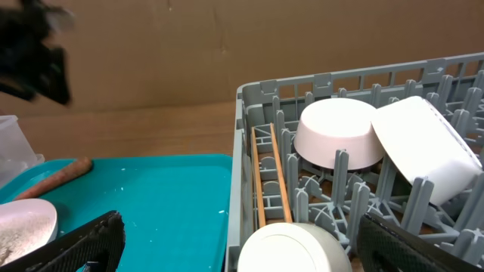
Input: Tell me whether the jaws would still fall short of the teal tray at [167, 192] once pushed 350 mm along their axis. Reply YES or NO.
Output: NO
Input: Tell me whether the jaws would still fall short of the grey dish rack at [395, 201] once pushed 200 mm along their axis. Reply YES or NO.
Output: NO
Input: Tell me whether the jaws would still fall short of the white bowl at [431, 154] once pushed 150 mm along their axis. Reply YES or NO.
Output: NO
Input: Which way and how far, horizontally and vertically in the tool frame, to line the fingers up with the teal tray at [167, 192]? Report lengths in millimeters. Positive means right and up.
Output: -110, -160
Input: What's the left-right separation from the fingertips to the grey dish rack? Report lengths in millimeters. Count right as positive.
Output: +177
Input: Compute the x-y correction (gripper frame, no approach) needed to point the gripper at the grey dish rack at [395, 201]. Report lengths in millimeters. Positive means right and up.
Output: +177, -113
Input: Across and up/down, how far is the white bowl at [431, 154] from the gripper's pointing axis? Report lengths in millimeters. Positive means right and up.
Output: +168, -33
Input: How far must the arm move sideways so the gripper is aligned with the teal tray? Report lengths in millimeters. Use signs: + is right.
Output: -110
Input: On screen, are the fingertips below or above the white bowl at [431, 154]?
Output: below
